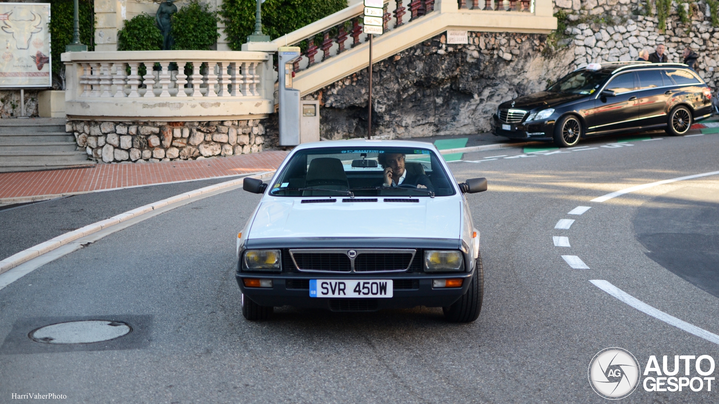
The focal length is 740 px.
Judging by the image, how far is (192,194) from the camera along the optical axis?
11922 mm

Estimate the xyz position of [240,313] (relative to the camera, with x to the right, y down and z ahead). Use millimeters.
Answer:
(-947, 887, 5883)

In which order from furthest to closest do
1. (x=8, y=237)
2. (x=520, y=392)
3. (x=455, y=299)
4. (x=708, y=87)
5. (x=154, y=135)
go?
(x=708, y=87), (x=154, y=135), (x=8, y=237), (x=455, y=299), (x=520, y=392)

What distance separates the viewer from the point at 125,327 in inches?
219

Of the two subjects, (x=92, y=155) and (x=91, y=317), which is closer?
(x=91, y=317)

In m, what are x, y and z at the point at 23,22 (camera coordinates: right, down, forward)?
(-8.27, -4.43, 18.23)

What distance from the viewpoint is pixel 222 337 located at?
17.4ft

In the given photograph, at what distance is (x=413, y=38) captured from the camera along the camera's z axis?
19.1 m

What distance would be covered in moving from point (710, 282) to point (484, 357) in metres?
3.14

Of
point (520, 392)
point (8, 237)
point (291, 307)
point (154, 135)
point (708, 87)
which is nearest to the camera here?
point (520, 392)

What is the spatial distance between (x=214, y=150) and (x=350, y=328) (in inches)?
451

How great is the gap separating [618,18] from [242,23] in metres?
11.4

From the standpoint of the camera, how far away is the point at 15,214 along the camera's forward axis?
10.2 metres

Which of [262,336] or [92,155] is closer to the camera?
[262,336]

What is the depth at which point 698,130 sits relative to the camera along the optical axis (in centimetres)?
1988

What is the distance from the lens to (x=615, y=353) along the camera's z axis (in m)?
4.95

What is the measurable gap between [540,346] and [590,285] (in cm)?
184

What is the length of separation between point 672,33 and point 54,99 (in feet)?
60.3

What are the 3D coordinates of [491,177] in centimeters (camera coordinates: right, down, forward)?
(235, -43, 1323)

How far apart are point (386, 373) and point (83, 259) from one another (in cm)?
450

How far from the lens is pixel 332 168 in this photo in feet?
20.5

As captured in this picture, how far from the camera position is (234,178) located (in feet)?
44.8
